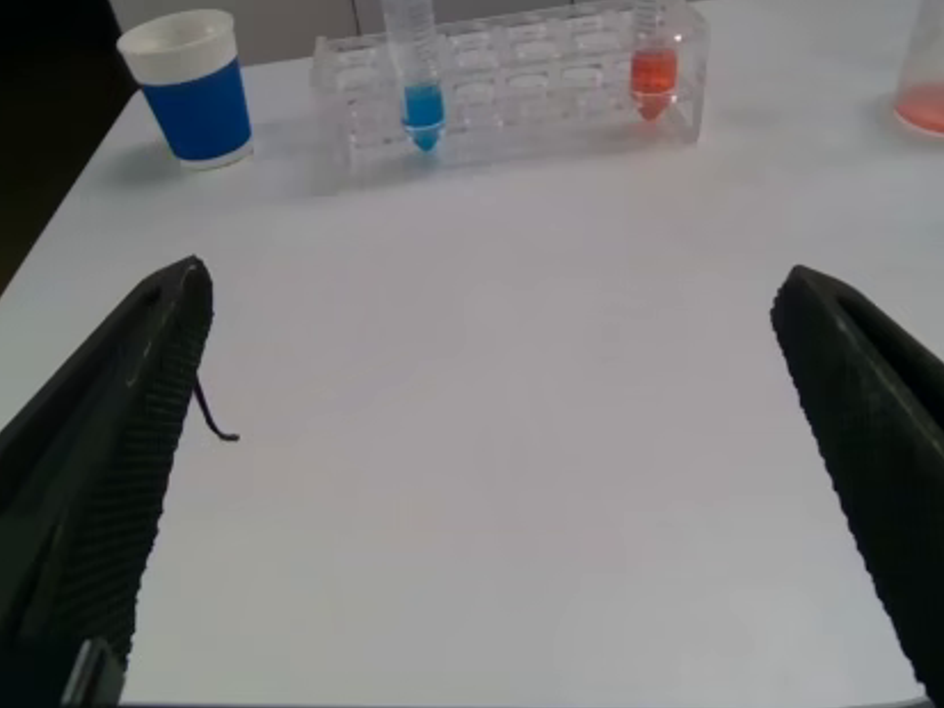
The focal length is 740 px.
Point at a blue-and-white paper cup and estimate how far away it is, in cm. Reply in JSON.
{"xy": [179, 51], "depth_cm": 46.7}
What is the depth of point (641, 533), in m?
0.271
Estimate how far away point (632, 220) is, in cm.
41.5
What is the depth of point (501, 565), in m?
0.269
